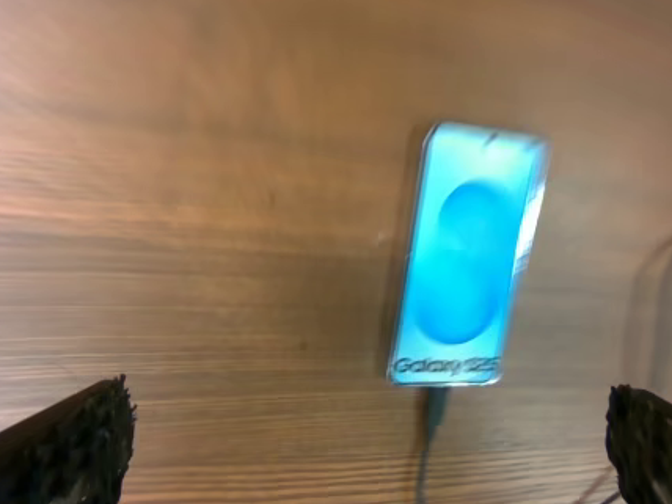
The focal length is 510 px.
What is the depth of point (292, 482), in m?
0.290
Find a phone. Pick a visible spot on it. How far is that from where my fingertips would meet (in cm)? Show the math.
Where the fingertips would meet: at (374, 412), depth ≈ 9.5 cm
Phone: at (481, 189), depth ≈ 28.0 cm
Forward = object depth - fingertip depth = 28.0 - 9.5 = 18.5 cm
Right of the fingertips ≈ 5.7 cm
Down from the fingertips ≈ -5.7 cm
Distance = sqrt(forward^2 + right^2 + down^2) = sqrt(18.5^2 + 5.7^2 + (-5.7)^2) = 20.2 cm
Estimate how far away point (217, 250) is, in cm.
24.9
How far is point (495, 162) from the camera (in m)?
0.279
